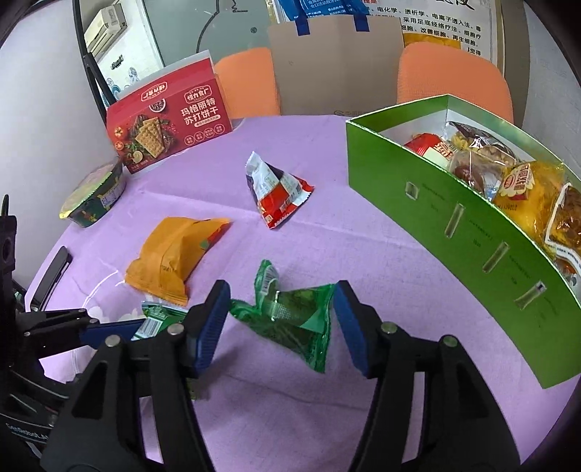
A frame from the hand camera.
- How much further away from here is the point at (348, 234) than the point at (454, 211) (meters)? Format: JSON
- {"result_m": 0.067}
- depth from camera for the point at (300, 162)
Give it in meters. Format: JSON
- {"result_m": 0.252}
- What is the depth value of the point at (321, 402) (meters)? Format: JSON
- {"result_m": 0.095}
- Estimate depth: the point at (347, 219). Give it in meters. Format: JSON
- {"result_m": 0.181}
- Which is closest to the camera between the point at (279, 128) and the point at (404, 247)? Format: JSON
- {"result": "point at (404, 247)"}
